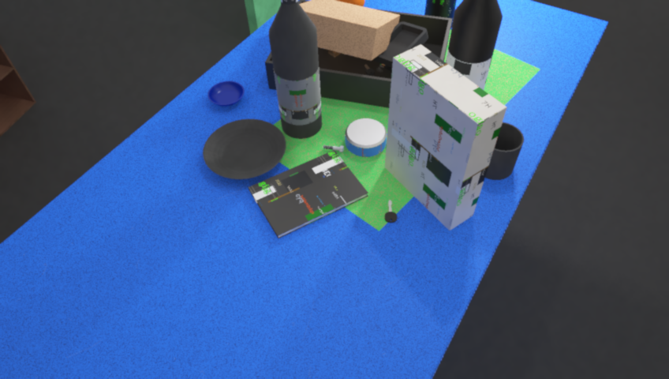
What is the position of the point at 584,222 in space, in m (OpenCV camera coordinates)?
(0.921, 0.121, 1.897)

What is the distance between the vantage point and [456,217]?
2.982 feet

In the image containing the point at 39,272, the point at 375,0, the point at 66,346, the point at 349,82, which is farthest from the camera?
the point at 375,0

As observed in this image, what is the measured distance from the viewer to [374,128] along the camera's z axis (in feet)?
3.455

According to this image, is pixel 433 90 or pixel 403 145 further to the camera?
pixel 403 145

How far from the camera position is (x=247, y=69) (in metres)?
1.239

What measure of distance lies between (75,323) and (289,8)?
0.632 m

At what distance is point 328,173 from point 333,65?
0.349 metres

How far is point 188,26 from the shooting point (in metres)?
2.750

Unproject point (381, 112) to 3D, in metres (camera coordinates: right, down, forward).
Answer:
(0.103, -0.170, 1.133)

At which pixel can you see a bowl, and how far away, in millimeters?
(226, 93), 1180 millimeters

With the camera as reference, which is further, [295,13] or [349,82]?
[349,82]

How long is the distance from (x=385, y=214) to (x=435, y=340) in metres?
0.250

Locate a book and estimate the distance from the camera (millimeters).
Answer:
[307,193], 982 millimeters

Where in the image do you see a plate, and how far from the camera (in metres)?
(244,148), 1.068 metres

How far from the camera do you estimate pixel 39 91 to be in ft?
8.011

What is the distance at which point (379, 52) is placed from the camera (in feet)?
3.745

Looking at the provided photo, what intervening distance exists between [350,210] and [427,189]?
14.9 cm

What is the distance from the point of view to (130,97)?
239.7 centimetres

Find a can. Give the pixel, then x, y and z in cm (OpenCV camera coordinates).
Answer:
(365, 137), at (6.3, -10.4, 103.7)

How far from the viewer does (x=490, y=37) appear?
3.107 feet
